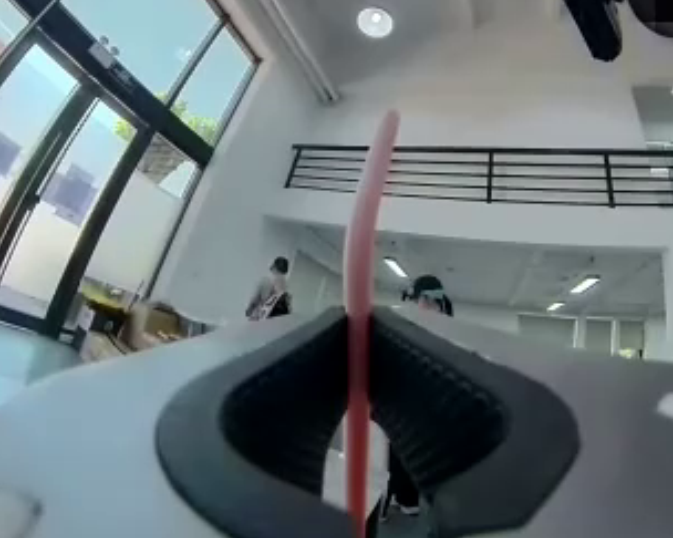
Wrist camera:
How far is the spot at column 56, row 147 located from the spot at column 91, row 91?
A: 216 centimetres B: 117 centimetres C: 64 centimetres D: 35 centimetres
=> C
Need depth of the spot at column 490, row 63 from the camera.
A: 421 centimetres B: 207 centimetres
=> A
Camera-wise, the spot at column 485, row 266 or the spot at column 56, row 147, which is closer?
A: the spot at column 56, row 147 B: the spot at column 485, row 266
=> A
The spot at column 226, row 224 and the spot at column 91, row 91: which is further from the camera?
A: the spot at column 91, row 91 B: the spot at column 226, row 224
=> B
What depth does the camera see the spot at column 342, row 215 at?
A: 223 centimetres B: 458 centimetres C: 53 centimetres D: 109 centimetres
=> B
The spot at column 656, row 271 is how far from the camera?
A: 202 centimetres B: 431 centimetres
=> B
